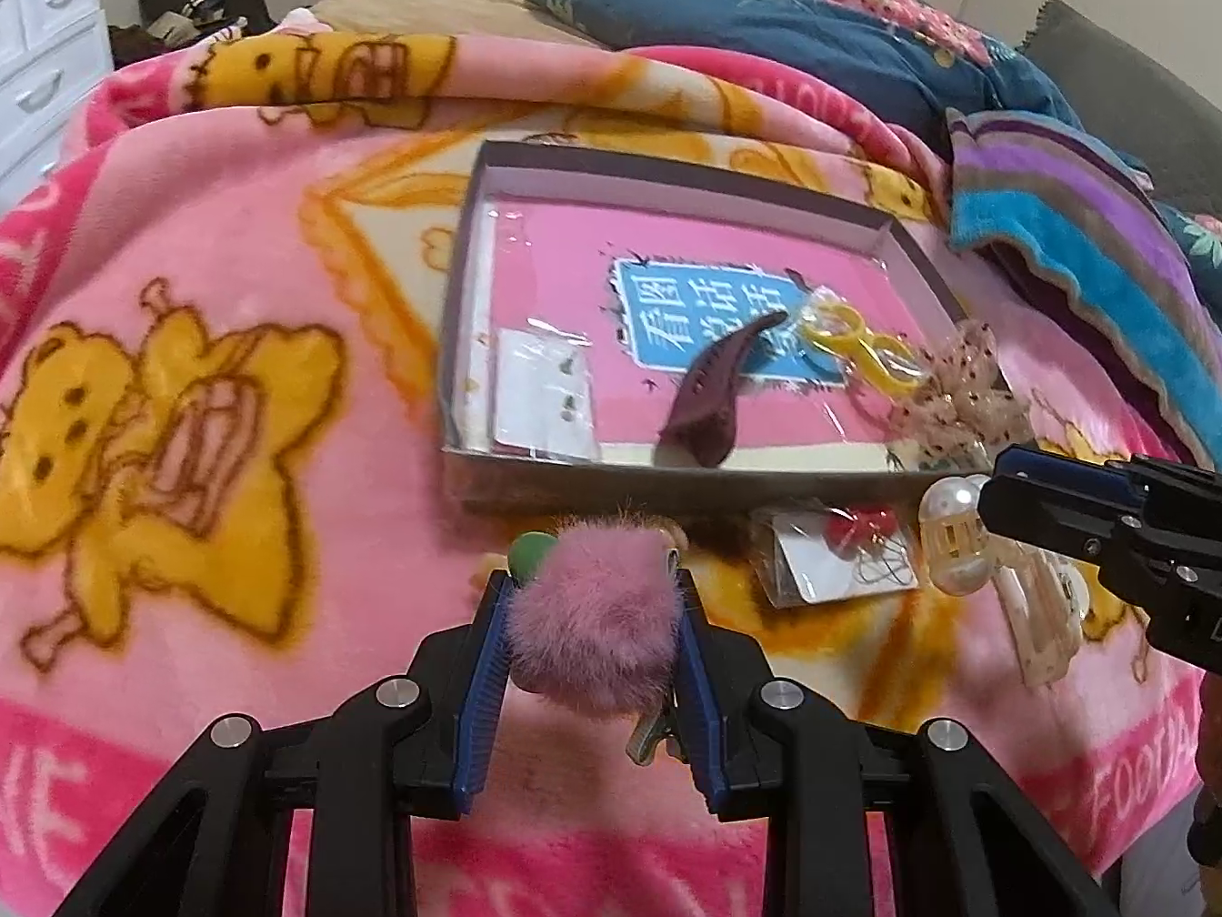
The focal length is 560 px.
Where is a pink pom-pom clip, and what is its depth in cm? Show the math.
Position in the image: (593, 616)
Opposite edges: (513, 602), (675, 628)
Apparent size = √((675 − 513)² + (628 − 602)²) = 164 px
Real size ≈ 3.1 cm
Distance from the camera = focal length × real size ÷ apparent size = 560 × 3.1 ÷ 164 = 10.6 cm
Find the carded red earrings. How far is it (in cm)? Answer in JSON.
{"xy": [845, 544], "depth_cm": 20.8}
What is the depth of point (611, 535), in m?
0.11
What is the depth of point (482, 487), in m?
0.19
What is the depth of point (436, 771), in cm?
6.7
